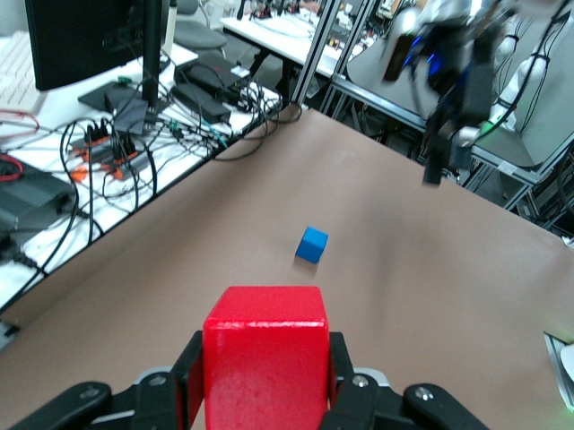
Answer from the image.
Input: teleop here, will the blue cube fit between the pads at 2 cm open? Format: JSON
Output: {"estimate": false}
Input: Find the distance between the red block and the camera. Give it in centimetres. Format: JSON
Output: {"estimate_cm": 13.2}
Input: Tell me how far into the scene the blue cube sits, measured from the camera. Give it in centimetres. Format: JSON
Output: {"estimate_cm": 74.3}
